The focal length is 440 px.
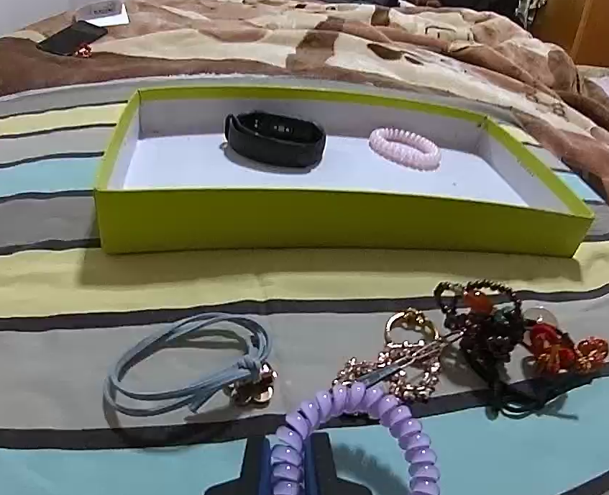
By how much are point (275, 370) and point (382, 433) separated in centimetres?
4.3

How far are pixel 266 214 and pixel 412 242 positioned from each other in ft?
0.250

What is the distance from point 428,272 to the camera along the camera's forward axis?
212 mm

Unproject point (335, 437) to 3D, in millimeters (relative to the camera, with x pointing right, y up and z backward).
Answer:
(11, -61, -135)

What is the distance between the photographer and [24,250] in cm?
18.6

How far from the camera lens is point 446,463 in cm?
13.2

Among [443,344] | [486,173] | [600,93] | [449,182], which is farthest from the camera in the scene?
[600,93]

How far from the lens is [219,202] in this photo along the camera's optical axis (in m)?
0.185

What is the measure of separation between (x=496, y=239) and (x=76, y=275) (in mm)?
213

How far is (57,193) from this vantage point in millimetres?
228

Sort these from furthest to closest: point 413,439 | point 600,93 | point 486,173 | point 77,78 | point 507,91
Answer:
point 600,93 → point 507,91 → point 77,78 → point 486,173 → point 413,439

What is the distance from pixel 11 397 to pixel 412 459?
0.138 metres

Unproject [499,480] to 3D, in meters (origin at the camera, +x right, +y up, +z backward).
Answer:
(0.070, -0.078, -0.128)

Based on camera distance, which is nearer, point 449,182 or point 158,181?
point 158,181

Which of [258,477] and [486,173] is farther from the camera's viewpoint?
[486,173]

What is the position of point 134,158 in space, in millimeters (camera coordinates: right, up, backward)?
(-107, 60, -266)

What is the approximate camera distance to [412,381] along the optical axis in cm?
15.8

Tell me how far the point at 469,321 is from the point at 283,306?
0.075 meters

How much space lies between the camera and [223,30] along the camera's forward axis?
0.831 m

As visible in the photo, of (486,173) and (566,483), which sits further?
(486,173)

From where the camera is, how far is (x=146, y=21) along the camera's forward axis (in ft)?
2.856

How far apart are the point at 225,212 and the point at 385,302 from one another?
7.9cm

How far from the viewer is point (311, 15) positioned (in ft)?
3.576
